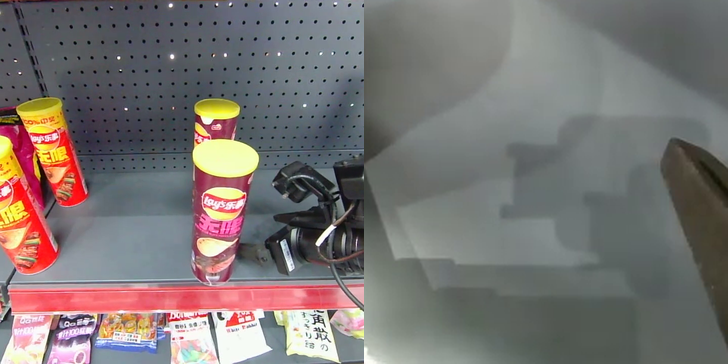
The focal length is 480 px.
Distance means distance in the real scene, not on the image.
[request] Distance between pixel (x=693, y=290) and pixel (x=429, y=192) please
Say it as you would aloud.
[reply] Nine centimetres.
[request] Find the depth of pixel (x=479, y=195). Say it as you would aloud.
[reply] Sixteen centimetres.
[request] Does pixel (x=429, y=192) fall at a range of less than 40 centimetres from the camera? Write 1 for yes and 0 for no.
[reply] 1
